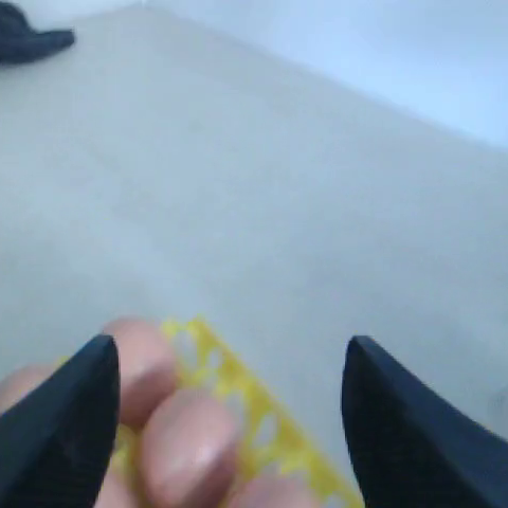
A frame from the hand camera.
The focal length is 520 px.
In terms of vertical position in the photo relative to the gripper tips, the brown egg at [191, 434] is further down.
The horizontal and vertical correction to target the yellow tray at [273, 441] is 20 mm right and 122 mm down.
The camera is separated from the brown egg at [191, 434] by 211 mm.
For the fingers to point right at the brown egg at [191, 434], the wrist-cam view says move down.
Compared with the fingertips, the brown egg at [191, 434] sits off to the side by 18 mm left.
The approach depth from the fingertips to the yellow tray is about 113 mm.
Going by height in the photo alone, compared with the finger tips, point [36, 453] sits lower.
